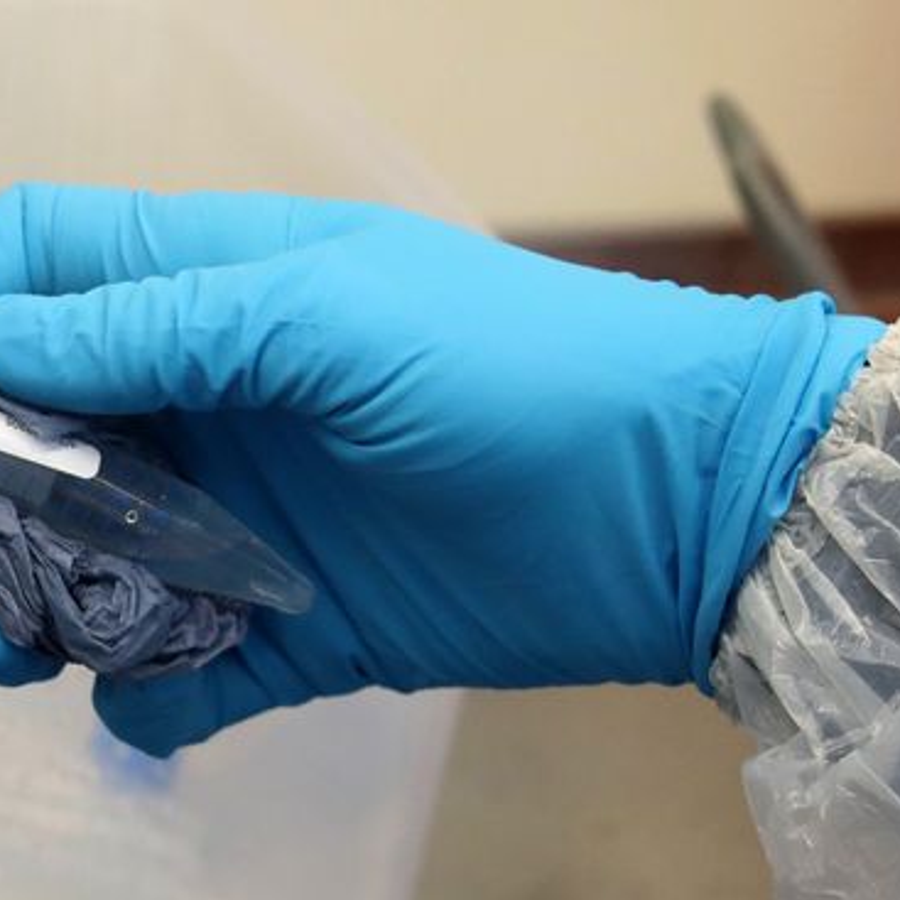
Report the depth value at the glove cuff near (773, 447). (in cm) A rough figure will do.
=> Approx. 43 centimetres.
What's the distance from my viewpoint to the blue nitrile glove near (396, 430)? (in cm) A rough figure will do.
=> Approx. 43 centimetres.
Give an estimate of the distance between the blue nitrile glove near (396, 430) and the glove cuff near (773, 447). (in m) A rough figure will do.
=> Approx. 0.06 metres.
